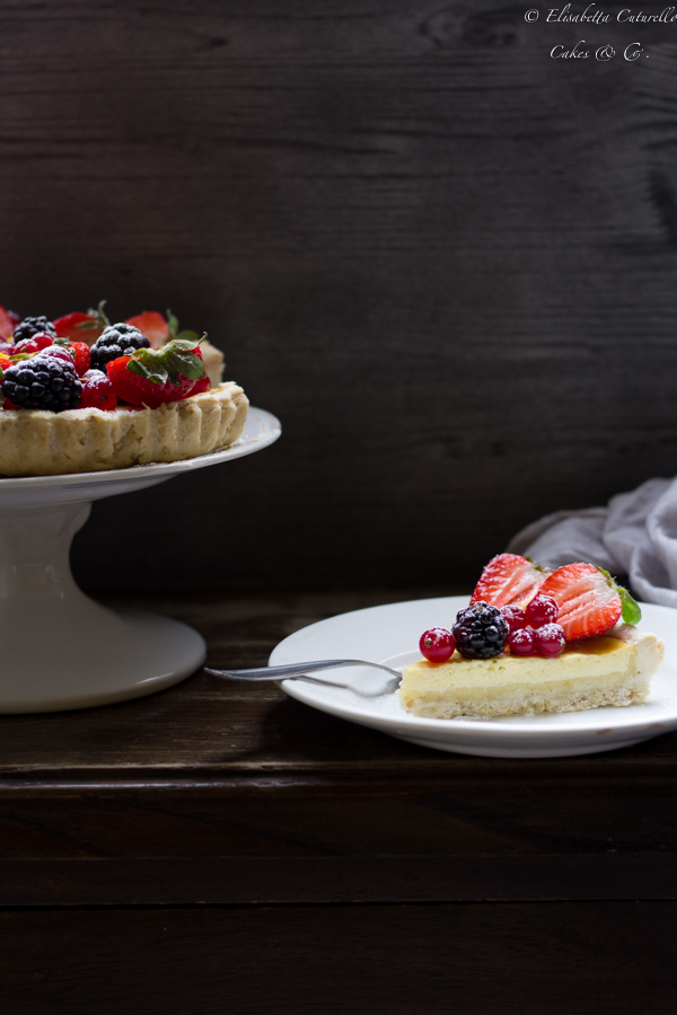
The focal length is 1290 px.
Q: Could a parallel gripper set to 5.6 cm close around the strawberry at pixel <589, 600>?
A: yes
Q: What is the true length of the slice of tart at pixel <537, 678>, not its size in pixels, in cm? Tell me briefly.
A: 10.4 cm or so.
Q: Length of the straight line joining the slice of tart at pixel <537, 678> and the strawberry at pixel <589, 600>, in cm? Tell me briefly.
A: Close to 4.3 cm.
